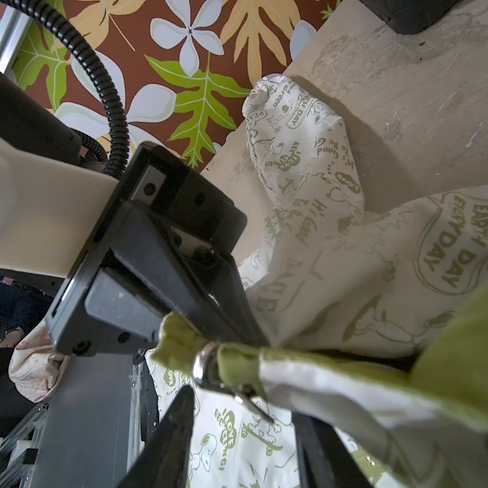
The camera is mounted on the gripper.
If someone viewed this photo upside down, would the slider seen at x=205, y=366 look higher than the sleeve seen at x=299, y=140 to them?
a. yes
b. no
a
If the camera's far clipping plane were pulled steadily inward, which of the slider seen at x=205, y=366 or the sleeve seen at x=299, y=140 would get clipped first?
a. the slider
b. the sleeve
b
Coming at the sleeve seen at x=299, y=140 from the same side as the slider seen at x=205, y=366: is that the left or right in the camera image?
a. left
b. right
a
If we want the sleeve seen at x=299, y=140 and the slider seen at x=205, y=366 less likely to touch, which way should the sleeve seen at x=299, y=140 be nudged sideways in the picture, right or left?
a. left
b. right
b
If you index the photo as a matrix with rows counted from the top, does the sleeve seen at x=299, y=140 sit in an earlier row than the slider seen at x=205, y=366?
a. yes
b. no
a
In a camera coordinate system whose z axis points into the scene, would the sleeve seen at x=299, y=140 sit at a lower z than the slider seen at x=205, y=366?
a. no
b. yes
a
